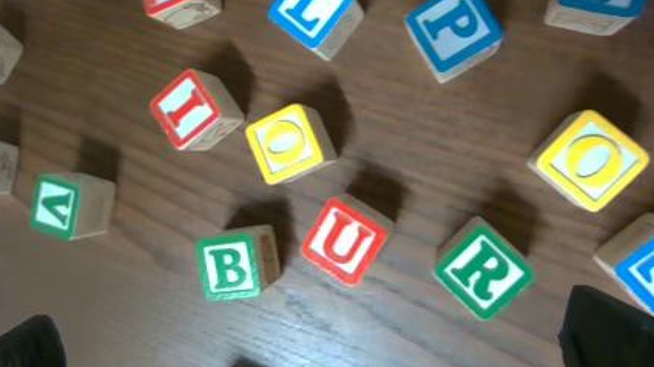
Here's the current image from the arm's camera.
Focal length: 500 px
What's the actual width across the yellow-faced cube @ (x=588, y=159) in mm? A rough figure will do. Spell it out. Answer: thirty-three millimetres
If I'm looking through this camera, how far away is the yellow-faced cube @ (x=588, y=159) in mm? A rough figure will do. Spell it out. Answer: one hundred ninety-three millimetres
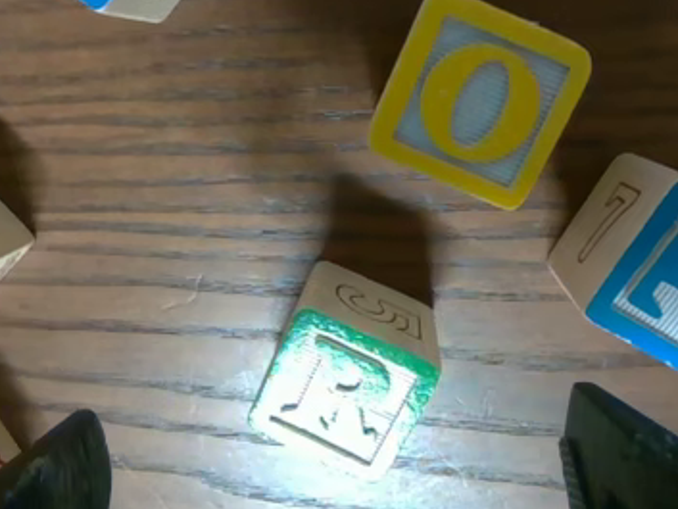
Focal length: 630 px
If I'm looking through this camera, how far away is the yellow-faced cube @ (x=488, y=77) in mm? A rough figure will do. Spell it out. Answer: one hundred three millimetres
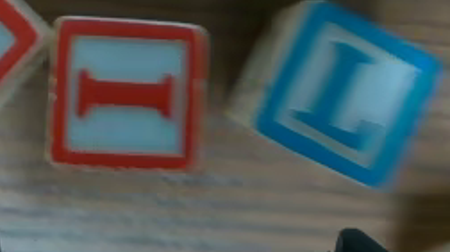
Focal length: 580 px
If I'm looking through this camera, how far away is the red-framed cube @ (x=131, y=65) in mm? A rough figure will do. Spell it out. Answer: one hundred fourteen millimetres
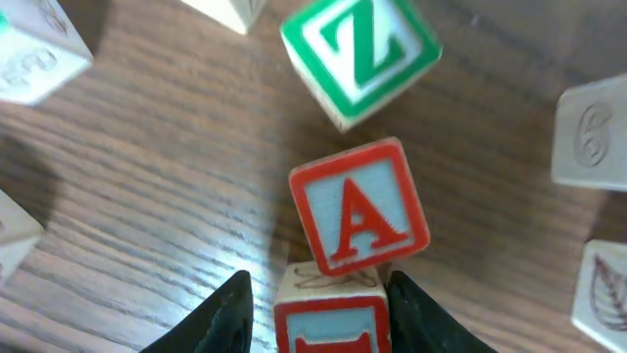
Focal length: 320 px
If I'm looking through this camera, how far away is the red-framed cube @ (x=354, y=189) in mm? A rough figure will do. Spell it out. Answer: seventy-nine millimetres
